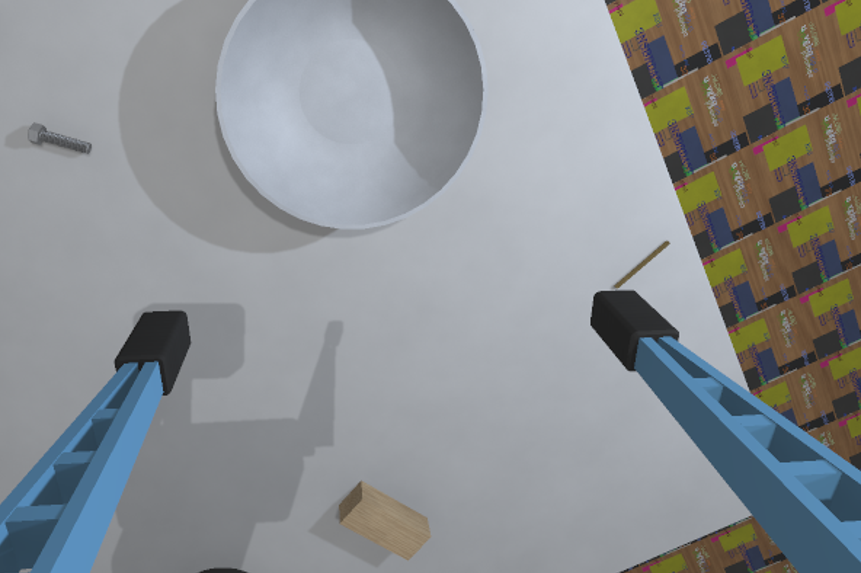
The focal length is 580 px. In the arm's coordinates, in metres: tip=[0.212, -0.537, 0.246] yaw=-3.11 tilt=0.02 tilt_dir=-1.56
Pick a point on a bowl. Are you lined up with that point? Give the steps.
Bowl: pixel (351, 90)
Spot straight below the gripper: (347, 105)
Gap right in the image ≈ 0.003 m
Gap up in the image ≈ 0.010 m
Image right, in the arm's axes = (cos(yaw), sin(yaw)) = (cos(-3.11), sin(-3.11)) = (-1.000, -0.032)
Image up, in the arm's axes = (-sin(yaw), cos(yaw)) = (0.032, -1.000)
Move = gap right × image right + gap up × image up = 0.003 × (-1.000, -0.032) + 0.010 × (0.032, -1.000) = (-0.003, -0.010) m
New position = tip + move = (0.212, -0.537) + (-0.003, -0.010) = (0.209, -0.547) m
Distance to move = √((-0.003)² + (-0.010)²) = 0.010 m
Lined up (within 0.02 m)? 0.010 < 0.02, so yes
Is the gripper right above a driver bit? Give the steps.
Driver bit: pixel (643, 263)
Spot straight below the gripper: (347, 105)
Gap right in the image ≈ 0.226 m
Gap up in the image ≈ -0.129 m
Image right, in the arm's axes = (cos(yaw), sin(yaw)) = (cos(-3.11), sin(-3.11)) = (-1.000, -0.032)
Image up, in the arm's axes = (-sin(yaw), cos(yaw)) = (0.032, -1.000)
Move = gap right × image right + gap up × image up = 0.226 × (-1.000, -0.032) + (-0.129) × (0.032, -1.000) = (-0.230, 0.122) m
New position = tip + move = (0.212, -0.537) + (-0.230, 0.122) = (-0.018, -0.415) m
Distance to move = √((-0.230)² + 0.122²) = 0.260 m
Lined up (within 0.02 m)? 0.260 ≥ 0.02, so no
